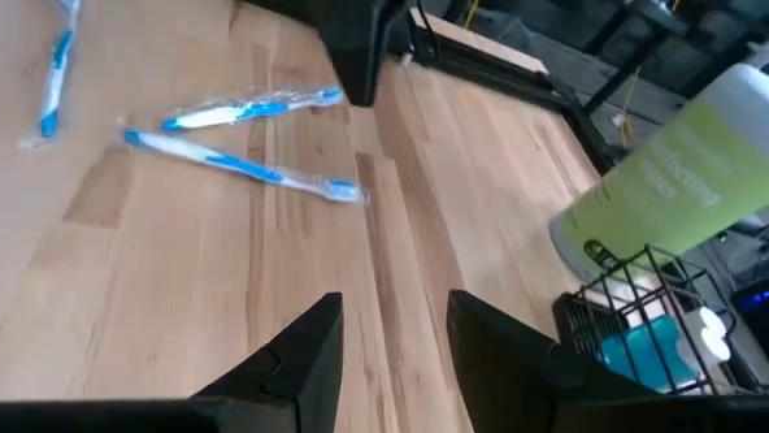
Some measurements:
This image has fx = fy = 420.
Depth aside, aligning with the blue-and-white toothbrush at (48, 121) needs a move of 22.7 cm to the left and 2.8 cm up.
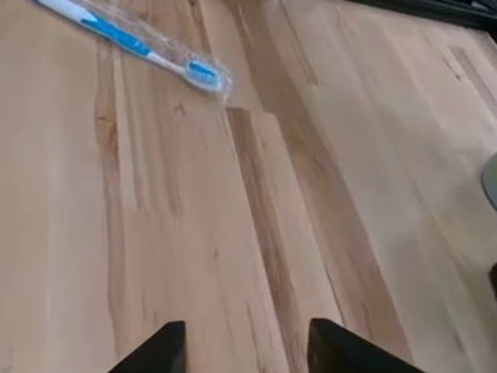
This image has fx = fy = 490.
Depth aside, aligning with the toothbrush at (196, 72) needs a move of 2.2 cm to the left and 5.4 cm up.
